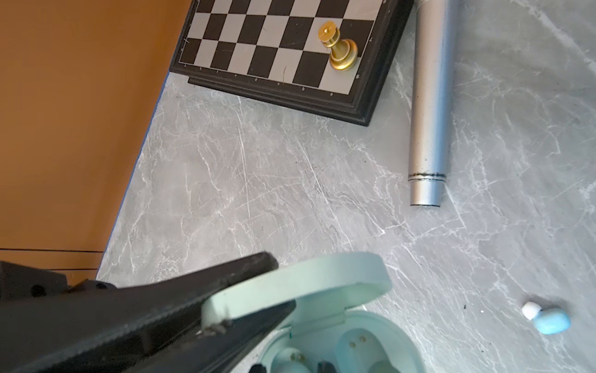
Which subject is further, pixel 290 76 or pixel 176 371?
pixel 290 76

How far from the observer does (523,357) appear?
0.769ft

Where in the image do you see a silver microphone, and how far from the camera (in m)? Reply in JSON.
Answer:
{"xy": [431, 78], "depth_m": 0.278}

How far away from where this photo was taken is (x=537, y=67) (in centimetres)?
26.8

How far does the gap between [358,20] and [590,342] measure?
314 millimetres

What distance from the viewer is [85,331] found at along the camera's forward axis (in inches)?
2.90

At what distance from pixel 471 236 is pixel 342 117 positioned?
0.168m

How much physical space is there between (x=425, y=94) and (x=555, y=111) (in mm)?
99

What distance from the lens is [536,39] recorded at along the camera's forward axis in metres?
0.272

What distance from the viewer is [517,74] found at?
0.900ft

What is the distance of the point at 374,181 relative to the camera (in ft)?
1.045

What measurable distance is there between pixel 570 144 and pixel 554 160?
1.5 cm

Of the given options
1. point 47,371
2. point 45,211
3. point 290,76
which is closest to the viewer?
point 47,371

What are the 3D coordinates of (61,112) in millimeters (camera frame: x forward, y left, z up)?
(479, 368, 107)

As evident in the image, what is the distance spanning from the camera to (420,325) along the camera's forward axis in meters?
0.272

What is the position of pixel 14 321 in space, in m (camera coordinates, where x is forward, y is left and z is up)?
(0.072, 0.069, -0.031)

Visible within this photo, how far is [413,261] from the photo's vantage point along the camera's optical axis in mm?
285

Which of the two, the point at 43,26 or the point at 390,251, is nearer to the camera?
the point at 390,251
